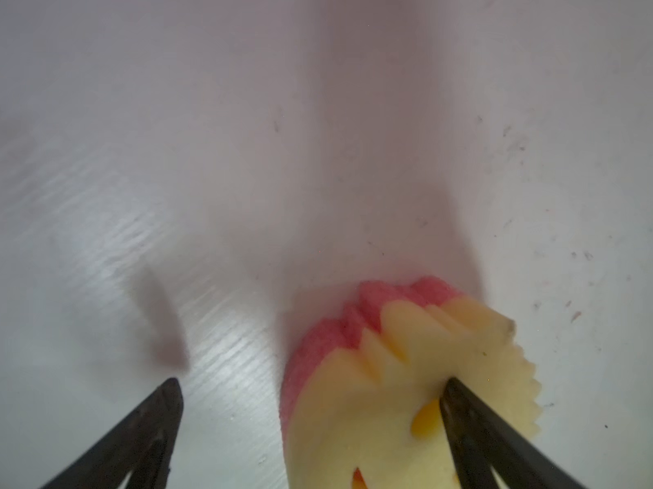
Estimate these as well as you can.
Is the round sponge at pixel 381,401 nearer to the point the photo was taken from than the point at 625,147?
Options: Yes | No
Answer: Yes
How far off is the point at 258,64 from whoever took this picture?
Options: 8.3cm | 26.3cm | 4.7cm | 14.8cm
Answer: 8.3cm
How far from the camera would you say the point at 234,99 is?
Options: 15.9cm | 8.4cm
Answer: 8.4cm
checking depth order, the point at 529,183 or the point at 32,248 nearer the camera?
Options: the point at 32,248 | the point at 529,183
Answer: the point at 32,248
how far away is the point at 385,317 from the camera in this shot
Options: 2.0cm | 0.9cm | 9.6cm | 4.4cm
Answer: 9.6cm
